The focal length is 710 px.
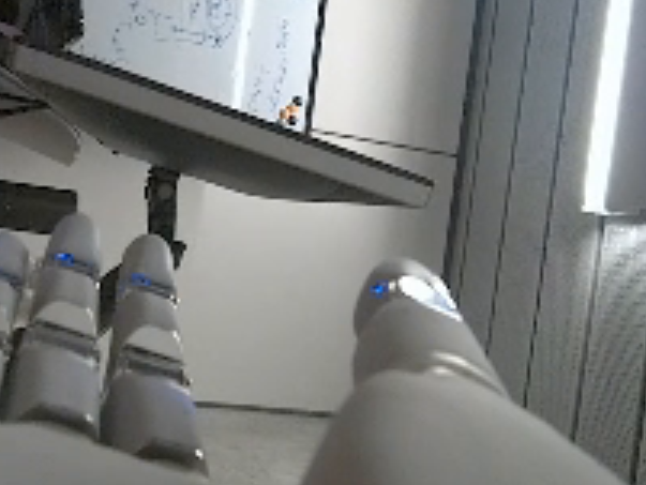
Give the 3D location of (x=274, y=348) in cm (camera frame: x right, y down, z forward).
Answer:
(-17.9, 33.0, 239.2)

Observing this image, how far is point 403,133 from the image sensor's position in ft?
8.274

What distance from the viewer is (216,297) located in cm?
231.0

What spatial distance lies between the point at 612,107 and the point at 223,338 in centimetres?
125.6

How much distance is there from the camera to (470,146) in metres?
2.558

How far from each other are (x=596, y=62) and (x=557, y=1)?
0.272m

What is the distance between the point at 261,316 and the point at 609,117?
1132mm

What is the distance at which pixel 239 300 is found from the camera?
7.672 ft

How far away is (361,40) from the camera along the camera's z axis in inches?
96.28

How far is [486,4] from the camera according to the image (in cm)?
258.6

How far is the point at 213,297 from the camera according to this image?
2.306m

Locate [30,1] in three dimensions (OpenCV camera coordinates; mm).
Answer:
(-636, -483, 1455)

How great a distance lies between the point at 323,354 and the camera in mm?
2459

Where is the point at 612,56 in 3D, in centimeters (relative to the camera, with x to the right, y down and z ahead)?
(67.3, -41.5, 188.7)

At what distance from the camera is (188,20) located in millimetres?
1983
